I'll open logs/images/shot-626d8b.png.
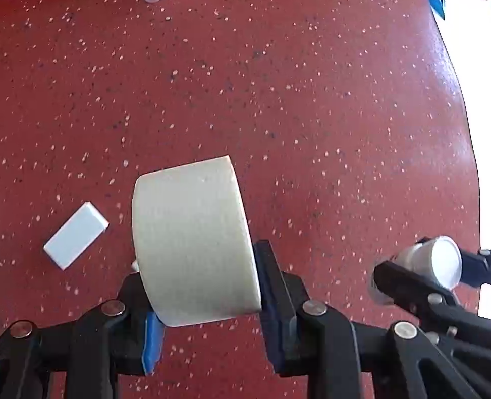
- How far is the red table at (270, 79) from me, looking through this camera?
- It's roughly 25.8 cm from the lens.
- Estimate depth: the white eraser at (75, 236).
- Its depth is about 20.3 cm.
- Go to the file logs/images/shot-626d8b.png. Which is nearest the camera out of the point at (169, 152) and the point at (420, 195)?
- Should be the point at (169, 152).
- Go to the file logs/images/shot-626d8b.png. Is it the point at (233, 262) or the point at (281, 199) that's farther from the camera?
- The point at (281, 199), by depth.
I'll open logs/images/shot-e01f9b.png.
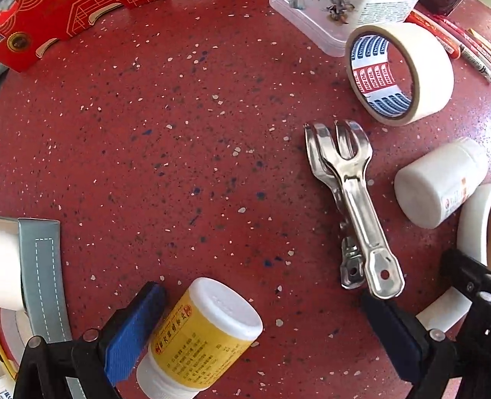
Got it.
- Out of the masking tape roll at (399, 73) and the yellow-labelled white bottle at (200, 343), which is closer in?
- Pretty sure it's the yellow-labelled white bottle.
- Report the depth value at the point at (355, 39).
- The point at (355, 39) sits about 8.5 cm away.
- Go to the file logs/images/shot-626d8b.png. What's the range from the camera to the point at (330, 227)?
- Depth: 26.4 cm.
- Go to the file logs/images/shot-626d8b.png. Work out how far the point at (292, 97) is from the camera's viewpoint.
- It's roughly 26.2 cm from the lens.
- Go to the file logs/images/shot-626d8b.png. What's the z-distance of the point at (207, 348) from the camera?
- Maybe 23.3 cm.
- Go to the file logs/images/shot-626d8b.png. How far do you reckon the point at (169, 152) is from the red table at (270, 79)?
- It's about 11.0 cm.
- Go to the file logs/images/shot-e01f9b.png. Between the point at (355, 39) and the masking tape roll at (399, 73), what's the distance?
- Straight line: 4.7 cm.
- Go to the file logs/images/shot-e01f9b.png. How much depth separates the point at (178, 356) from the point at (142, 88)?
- 4.7 cm more distance.
